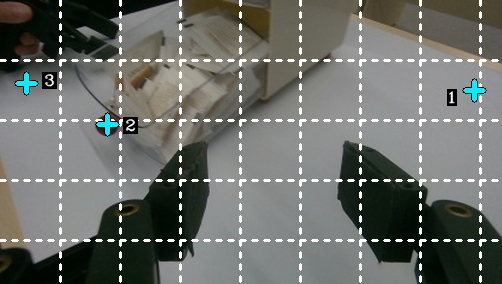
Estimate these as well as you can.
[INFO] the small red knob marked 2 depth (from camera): 21 centimeters.
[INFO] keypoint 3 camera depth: 31 centimeters.
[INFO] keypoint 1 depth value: 30 centimeters.
